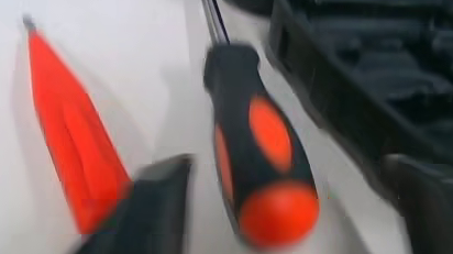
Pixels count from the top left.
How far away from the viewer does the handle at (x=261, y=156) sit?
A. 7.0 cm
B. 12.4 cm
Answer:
B. 12.4 cm
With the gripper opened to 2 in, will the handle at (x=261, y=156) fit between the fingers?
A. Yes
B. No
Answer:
A. Yes
